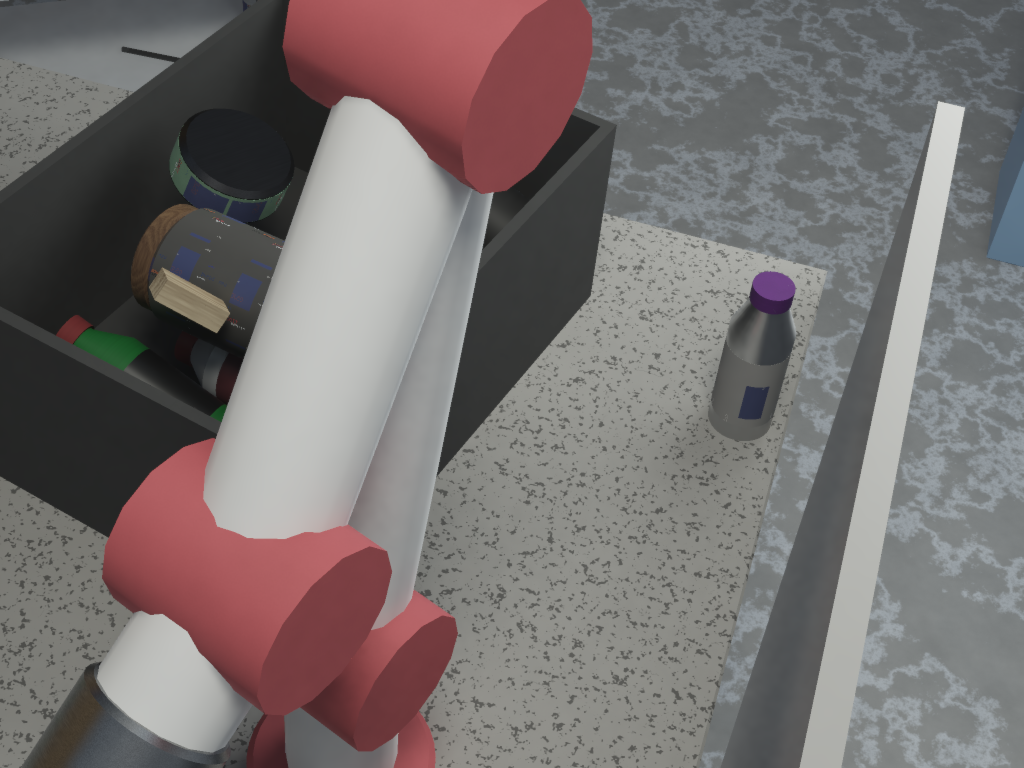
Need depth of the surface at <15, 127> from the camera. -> About 138.3cm
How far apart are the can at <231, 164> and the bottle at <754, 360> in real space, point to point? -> About 39.3cm
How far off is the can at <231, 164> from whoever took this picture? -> About 113.9cm
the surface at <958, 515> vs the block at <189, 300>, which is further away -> The surface at <958, 515>
